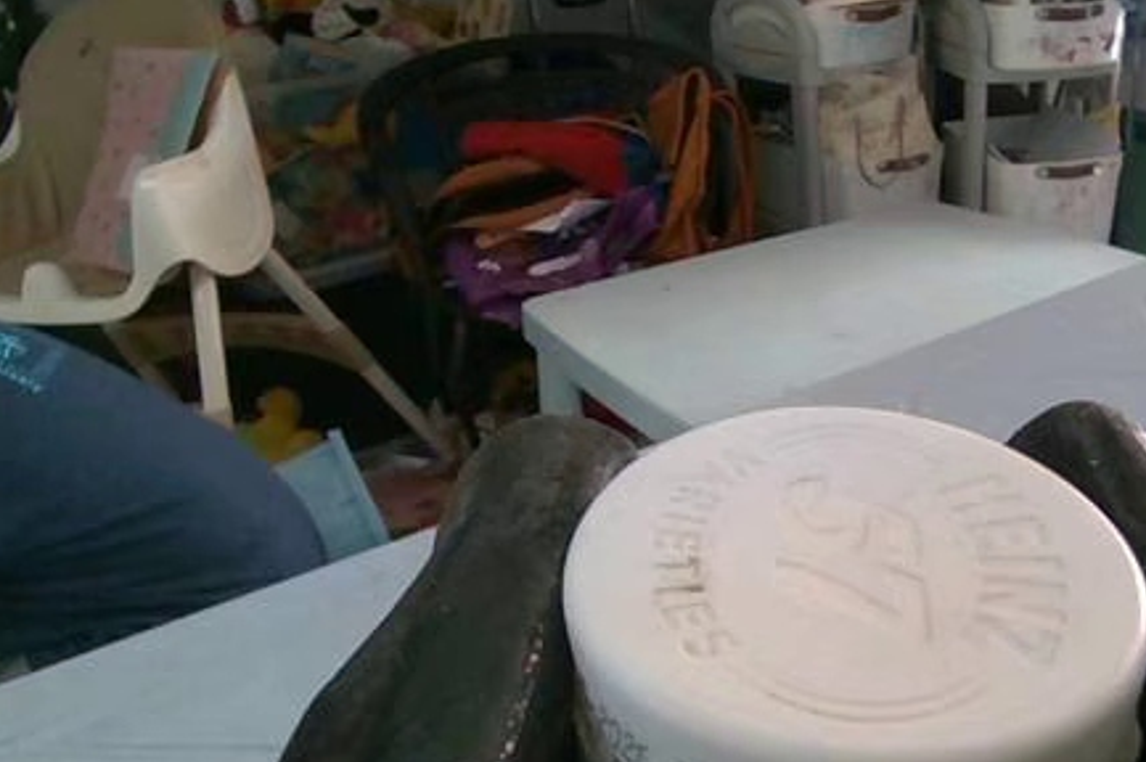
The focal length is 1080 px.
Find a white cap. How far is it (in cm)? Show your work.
Pixel: (858, 631)
Edge pixels: (586, 698), (1136, 698)
Size in the image = 1136 - 586 = 550 px
True size: about 3.1 cm
Depth = focal length * true size / size in the image = 1080 * 3.1 / 550 = 6.1 cm
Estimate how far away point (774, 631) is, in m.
0.062
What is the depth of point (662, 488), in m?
0.074
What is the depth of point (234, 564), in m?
0.871
